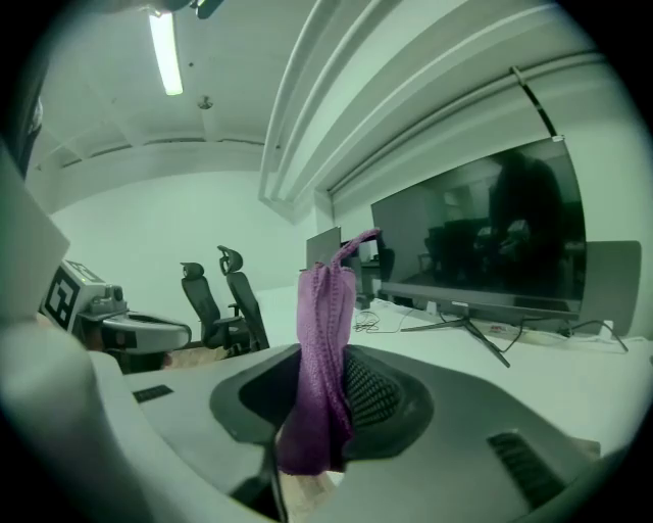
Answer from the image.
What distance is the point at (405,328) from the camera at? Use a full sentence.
In camera coordinates, the point at (405,328) has a depth of 46.6cm.

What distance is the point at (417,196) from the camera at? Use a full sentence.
In camera coordinates, the point at (417,196) has a depth of 39.1cm.

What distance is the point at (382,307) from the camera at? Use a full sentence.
In camera coordinates, the point at (382,307) has a depth of 69.4cm.

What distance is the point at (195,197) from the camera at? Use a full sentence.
In camera coordinates, the point at (195,197) has a depth of 161.9cm.

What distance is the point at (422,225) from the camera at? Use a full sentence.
In camera coordinates, the point at (422,225) has a depth of 39.7cm.

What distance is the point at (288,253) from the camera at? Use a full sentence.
In camera coordinates, the point at (288,253) has a depth of 216.1cm.

